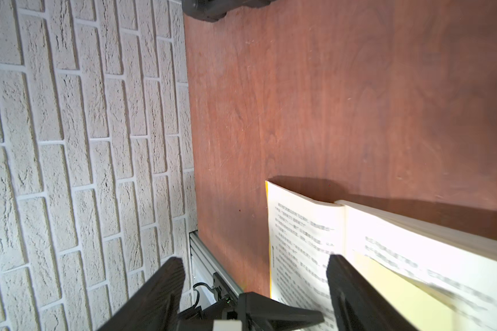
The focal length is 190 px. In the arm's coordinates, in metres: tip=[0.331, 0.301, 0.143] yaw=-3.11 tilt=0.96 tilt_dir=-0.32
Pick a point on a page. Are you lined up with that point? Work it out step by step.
Page: pixel (305, 222)
Where the gripper would land if lowered vertically: (381, 199)
Error right in the image ≈ -0.082 m
Error up in the image ≈ -0.053 m
Image right, in the arm's axes = (cos(yaw), sin(yaw)) = (cos(-3.11), sin(-3.11)) = (-1.000, -0.032)
Image up, in the arm's axes = (-sin(yaw), cos(yaw)) = (0.032, -1.000)
Move = error right × image right + error up × image up = -0.082 × (-1.000, -0.032) + (-0.053) × (0.032, -1.000) = (0.080, 0.056) m
New position = tip + move = (0.331, 0.301) + (0.080, 0.056) = (0.411, 0.357) m
Length of the move = √(0.080² + 0.056²) = 0.098 m
Lined up (within 0.02 m)? 0.098 ≥ 0.02, so no
